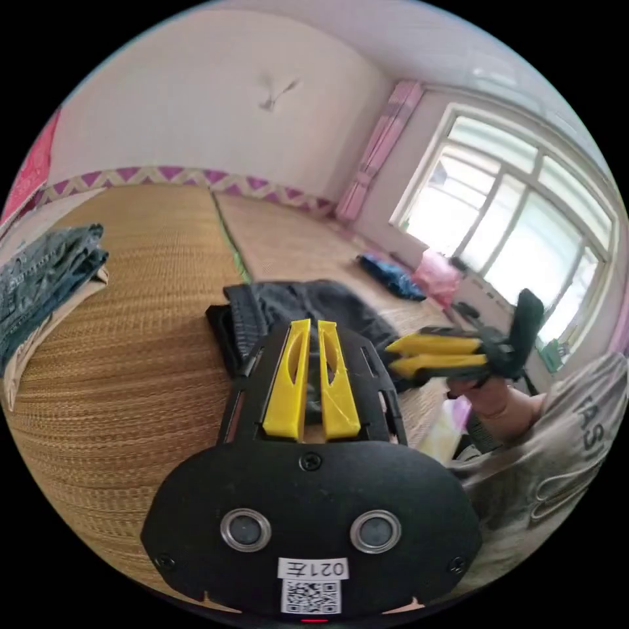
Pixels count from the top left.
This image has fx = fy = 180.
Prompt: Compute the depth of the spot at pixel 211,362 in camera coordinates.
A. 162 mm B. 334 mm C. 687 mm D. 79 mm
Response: B

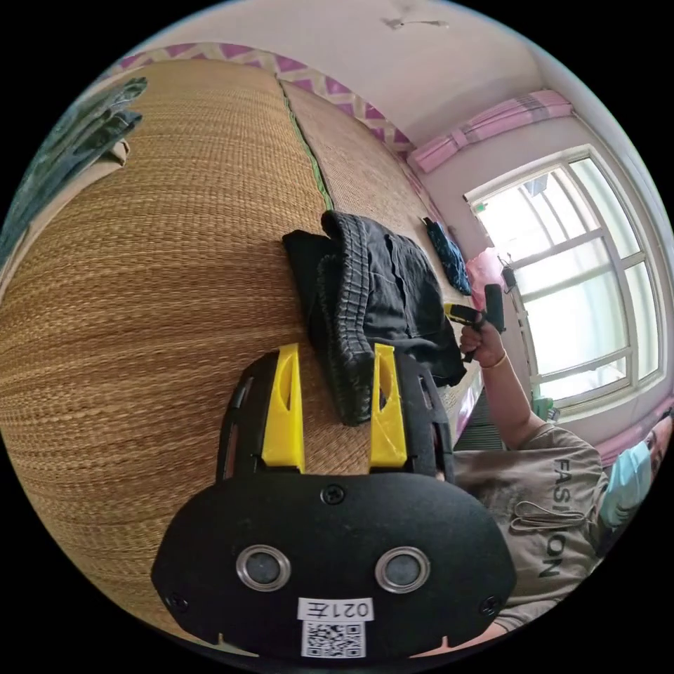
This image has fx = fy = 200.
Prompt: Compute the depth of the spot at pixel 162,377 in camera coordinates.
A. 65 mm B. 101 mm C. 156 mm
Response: C

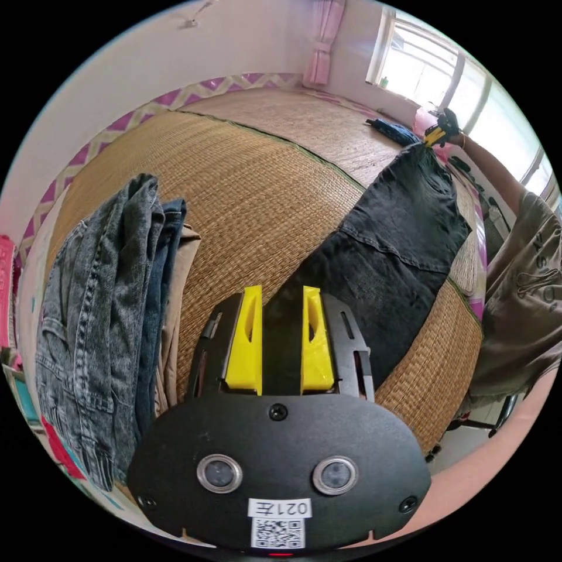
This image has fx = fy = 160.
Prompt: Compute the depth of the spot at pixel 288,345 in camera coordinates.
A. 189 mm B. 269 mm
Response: B

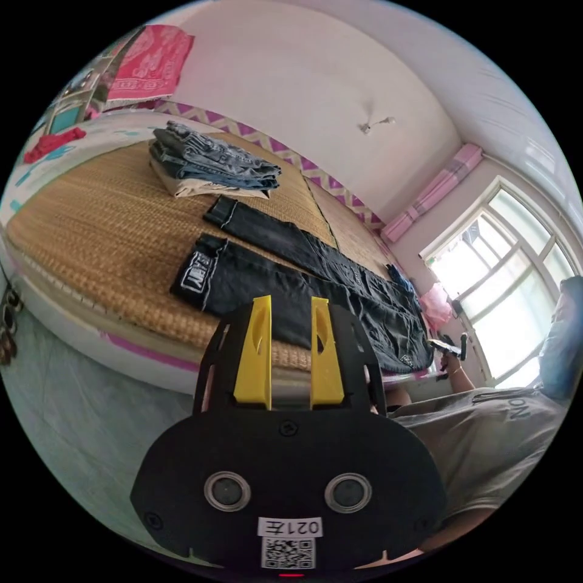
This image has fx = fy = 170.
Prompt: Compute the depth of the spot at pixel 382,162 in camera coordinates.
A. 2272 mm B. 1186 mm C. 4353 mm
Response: A

